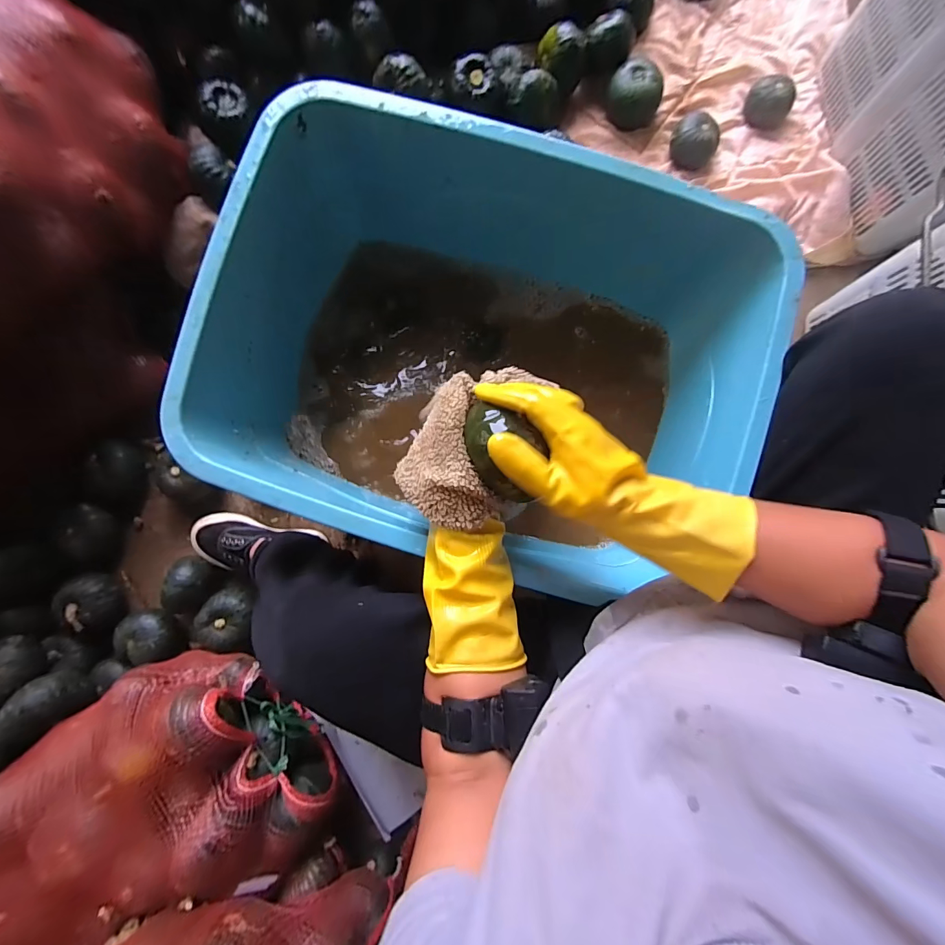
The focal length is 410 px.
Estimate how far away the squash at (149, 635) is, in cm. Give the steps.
Edge pixels: (112, 639), (186, 638)
Real size ≈ 12.6 cm
Apparent size = √((186 − 112)² + (639 − 638)²) = 74 px
Depth = focal length × real size / apparent size = 410 × 12.6 / 74 = 69.8 cm
